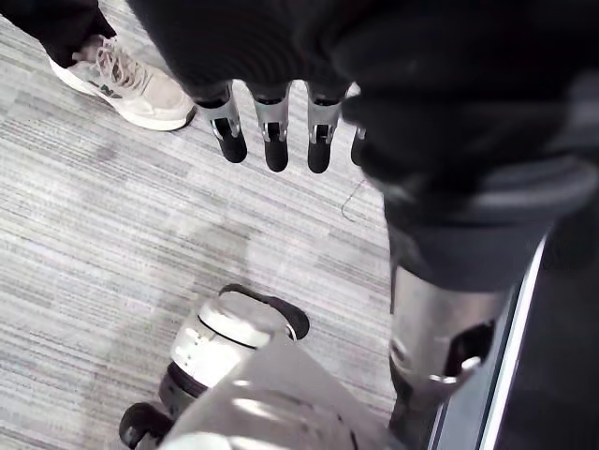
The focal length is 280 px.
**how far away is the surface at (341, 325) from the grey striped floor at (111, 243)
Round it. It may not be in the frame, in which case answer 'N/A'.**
~18 inches.

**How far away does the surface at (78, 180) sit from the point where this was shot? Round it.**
~21 inches.

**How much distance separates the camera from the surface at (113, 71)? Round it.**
~19 inches.

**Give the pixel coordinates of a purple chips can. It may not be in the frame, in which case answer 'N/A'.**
N/A

